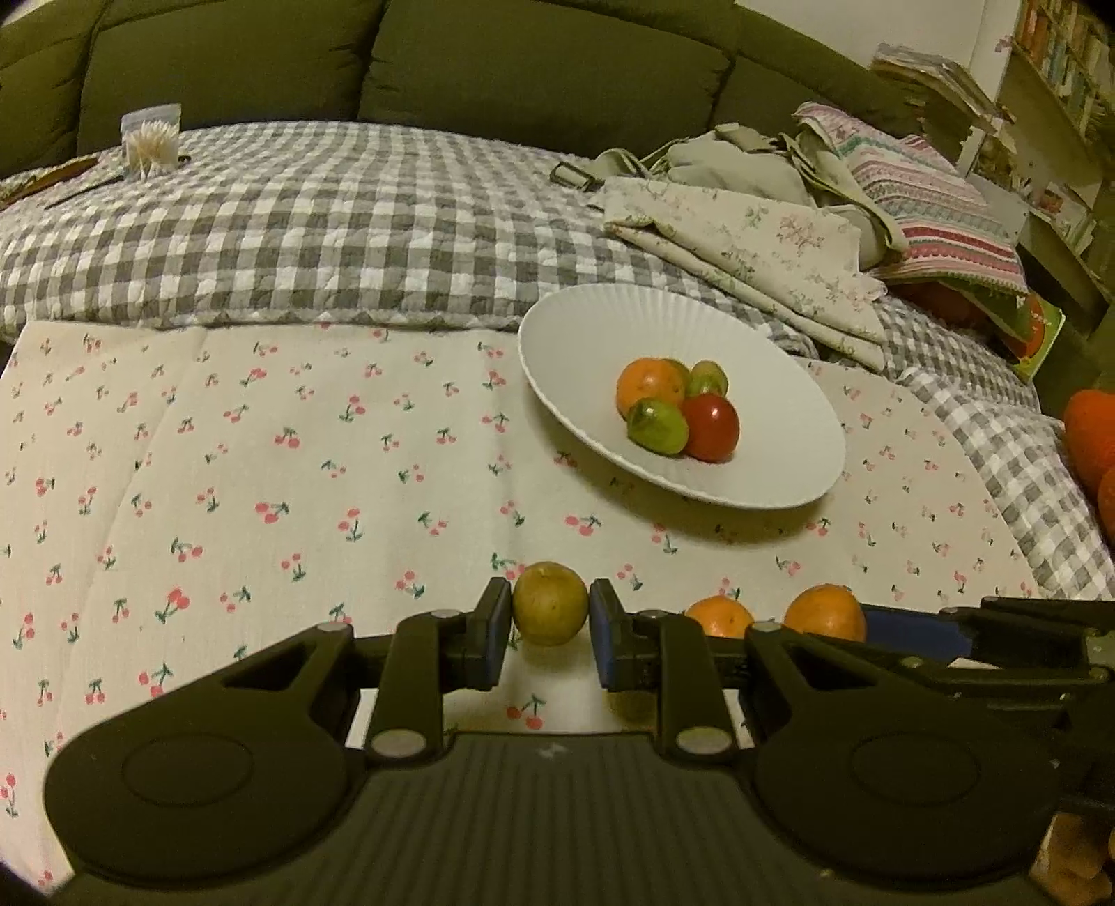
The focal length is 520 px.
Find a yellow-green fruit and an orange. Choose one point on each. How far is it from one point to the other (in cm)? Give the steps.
Yellow-green fruit: pixel (551, 596), depth ≈ 15.0 cm
Orange: pixel (656, 378), depth ≈ 28.5 cm
Offset across the image ≈ 10.6 cm
Depth offset = 28.5 - 15.0 = 13.5 cm
Straight-line distance = sqrt(offset across the image^2 + depth offset^2) = sqrt(10.6^2 + 13.5^2) = 17.2 cm
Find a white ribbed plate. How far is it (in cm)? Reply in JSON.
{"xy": [578, 338], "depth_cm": 32.7}
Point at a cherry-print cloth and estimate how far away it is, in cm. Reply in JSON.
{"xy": [207, 495], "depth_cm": 21.2}
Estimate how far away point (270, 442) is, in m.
0.242
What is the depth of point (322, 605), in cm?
19.2
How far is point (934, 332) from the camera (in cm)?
51.1
